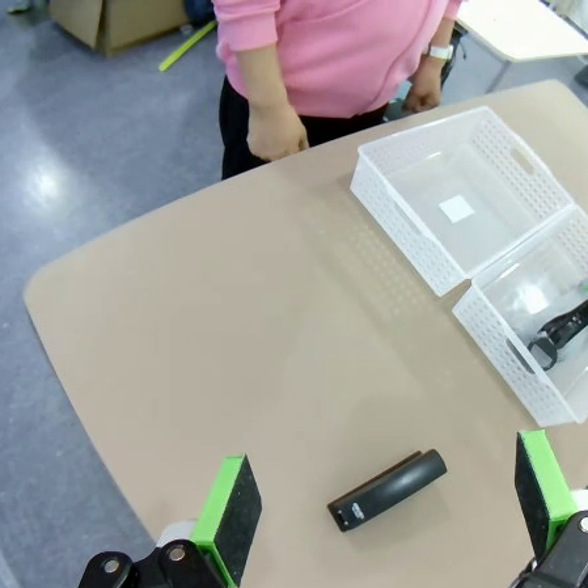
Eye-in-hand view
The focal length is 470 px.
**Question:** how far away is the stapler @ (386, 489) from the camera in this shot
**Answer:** 43.7 centimeters.

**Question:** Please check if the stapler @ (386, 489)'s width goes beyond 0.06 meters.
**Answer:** Nope.

